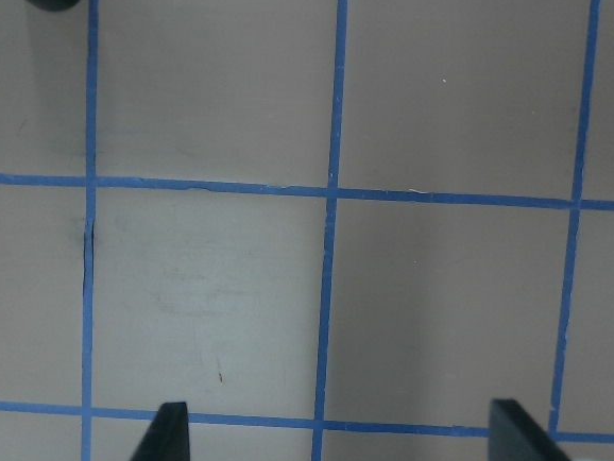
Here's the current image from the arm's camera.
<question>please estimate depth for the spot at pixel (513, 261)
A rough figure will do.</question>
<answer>49 cm</answer>
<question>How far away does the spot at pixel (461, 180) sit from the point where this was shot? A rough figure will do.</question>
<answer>49 cm</answer>
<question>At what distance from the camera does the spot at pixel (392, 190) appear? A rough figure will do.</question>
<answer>49 cm</answer>
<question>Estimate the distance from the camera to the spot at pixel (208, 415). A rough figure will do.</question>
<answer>50 cm</answer>
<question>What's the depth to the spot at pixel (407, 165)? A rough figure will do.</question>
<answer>49 cm</answer>
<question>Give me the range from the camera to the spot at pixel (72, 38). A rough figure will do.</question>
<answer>48 cm</answer>
